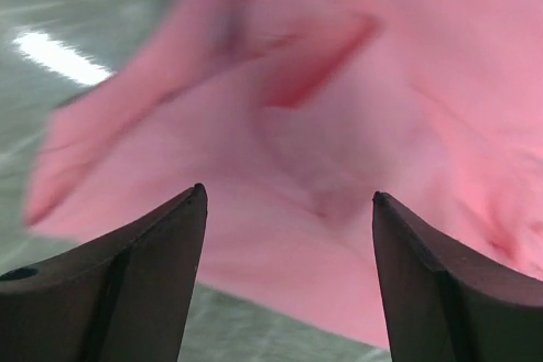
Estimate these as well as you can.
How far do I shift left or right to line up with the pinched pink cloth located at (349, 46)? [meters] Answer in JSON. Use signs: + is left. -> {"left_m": -0.025}
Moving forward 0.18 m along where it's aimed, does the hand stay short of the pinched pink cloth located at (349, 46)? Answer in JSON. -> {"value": false}
